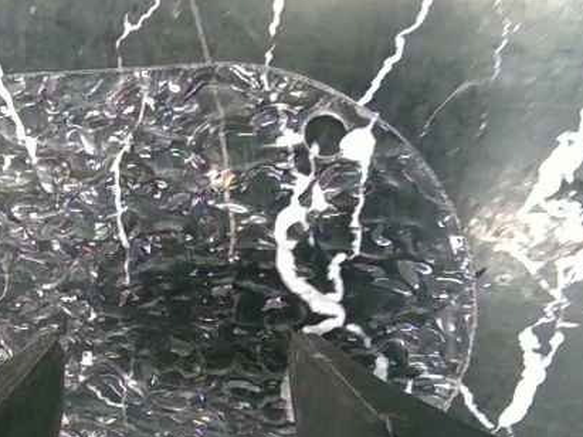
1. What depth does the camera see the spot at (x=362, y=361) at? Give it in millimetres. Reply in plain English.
The estimated depth of the spot at (x=362, y=361) from the camera is 156 millimetres.
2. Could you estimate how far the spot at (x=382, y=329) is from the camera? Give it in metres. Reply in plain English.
Along the camera's viewing axis, the spot at (x=382, y=329) is 0.153 metres out.
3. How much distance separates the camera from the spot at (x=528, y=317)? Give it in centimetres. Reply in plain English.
The distance between the lens and the spot at (x=528, y=317) is 14.8 centimetres.
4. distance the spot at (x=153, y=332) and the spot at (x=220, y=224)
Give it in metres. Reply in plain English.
The distance from the spot at (x=153, y=332) to the spot at (x=220, y=224) is 0.037 metres.
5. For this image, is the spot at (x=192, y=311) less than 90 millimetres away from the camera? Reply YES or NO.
NO.
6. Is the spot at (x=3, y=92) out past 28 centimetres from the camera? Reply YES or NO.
NO.
